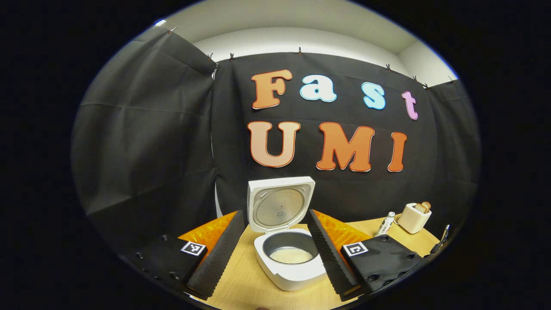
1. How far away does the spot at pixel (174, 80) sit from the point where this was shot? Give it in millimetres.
~486 millimetres
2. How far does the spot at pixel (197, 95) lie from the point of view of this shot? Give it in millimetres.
~716 millimetres
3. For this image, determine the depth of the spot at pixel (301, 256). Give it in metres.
~0.421 metres
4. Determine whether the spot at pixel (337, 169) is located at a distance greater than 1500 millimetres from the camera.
no
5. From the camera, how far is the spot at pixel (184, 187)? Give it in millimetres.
~626 millimetres
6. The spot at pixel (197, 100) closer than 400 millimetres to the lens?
no
